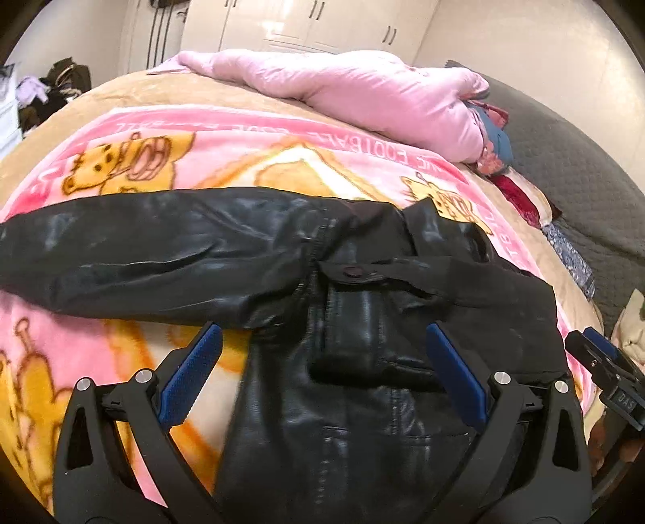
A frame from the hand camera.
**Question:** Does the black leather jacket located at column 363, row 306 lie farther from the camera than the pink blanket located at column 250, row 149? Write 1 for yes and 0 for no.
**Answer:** 0

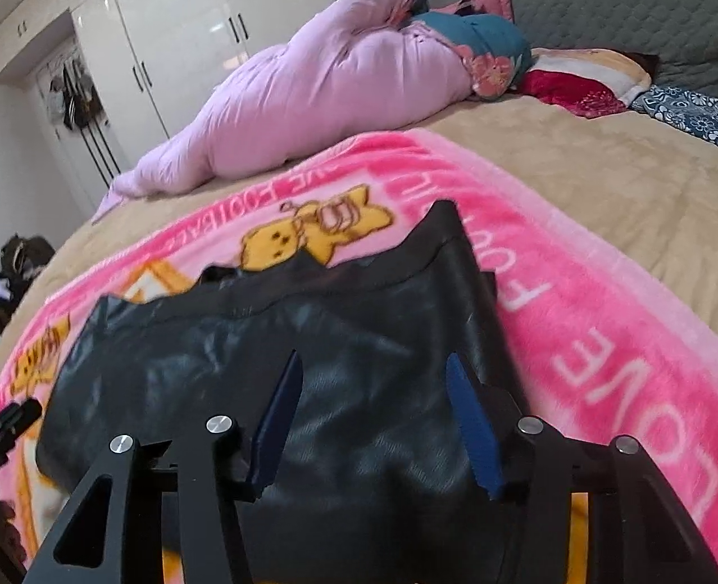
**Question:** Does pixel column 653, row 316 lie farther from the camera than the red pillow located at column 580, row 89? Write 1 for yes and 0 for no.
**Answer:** 0

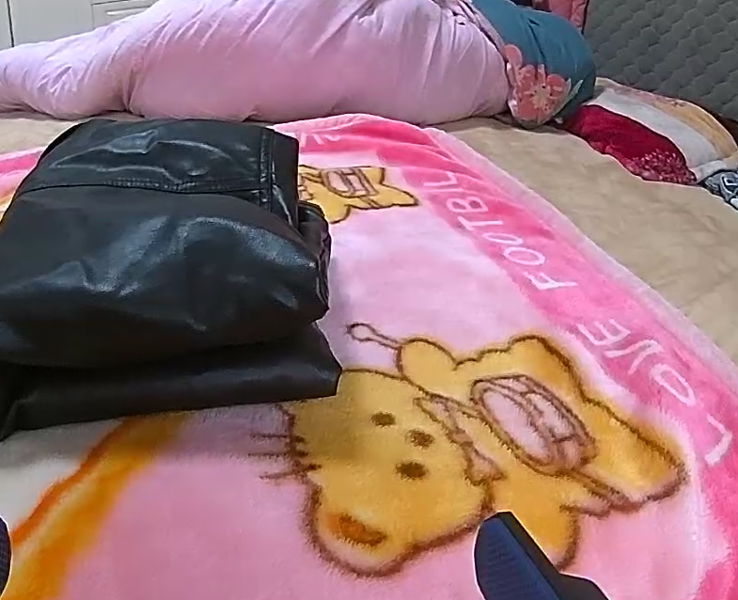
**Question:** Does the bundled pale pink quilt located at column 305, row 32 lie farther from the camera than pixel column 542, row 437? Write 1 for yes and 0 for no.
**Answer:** 1

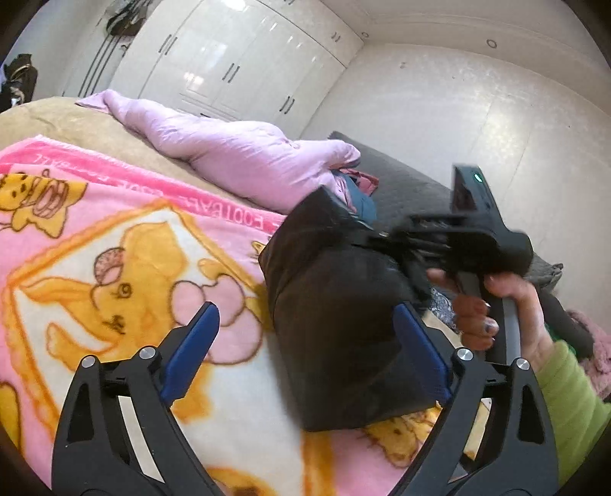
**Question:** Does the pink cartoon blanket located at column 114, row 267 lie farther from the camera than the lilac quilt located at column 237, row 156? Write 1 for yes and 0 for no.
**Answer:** 0

